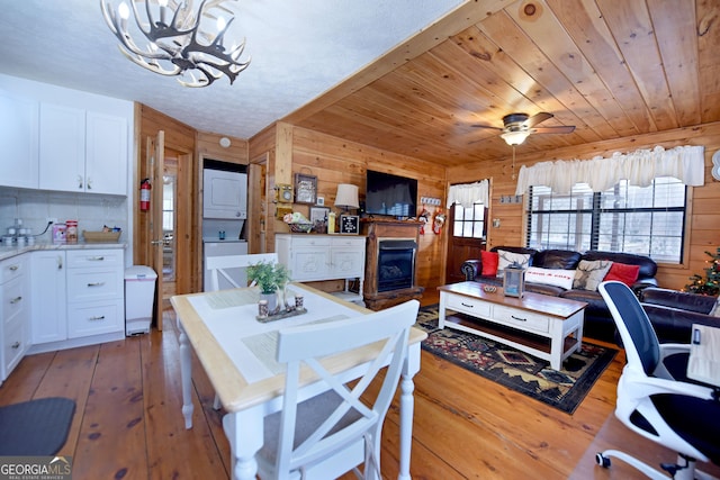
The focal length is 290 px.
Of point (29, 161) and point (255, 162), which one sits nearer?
point (29, 161)

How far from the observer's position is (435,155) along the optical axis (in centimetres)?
507

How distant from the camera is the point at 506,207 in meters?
4.93

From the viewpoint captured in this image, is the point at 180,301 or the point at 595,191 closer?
the point at 180,301

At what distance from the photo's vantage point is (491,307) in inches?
110

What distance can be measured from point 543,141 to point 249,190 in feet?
14.3

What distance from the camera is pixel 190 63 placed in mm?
1587

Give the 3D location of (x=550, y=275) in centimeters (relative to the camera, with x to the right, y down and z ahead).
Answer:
(238, 45, 368)

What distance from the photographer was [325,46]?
6.87ft

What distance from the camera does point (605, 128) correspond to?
354cm

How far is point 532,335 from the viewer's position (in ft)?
9.58

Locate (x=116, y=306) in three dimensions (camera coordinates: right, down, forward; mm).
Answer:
(-2269, 618, 2744)

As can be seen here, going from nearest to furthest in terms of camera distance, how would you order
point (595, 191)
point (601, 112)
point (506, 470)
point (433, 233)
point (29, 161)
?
point (506, 470) < point (29, 161) < point (601, 112) < point (595, 191) < point (433, 233)

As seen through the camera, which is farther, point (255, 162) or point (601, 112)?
point (255, 162)

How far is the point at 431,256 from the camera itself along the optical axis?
564cm

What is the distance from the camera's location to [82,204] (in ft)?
9.95

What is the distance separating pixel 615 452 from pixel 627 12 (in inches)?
92.3

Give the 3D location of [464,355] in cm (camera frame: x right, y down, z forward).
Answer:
(92, 102, 259)

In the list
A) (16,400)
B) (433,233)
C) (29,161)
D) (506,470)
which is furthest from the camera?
(433,233)

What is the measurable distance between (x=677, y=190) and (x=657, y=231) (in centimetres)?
51

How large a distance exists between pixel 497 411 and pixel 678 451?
0.88 m

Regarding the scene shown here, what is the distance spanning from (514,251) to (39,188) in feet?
18.2

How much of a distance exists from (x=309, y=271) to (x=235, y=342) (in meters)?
2.60
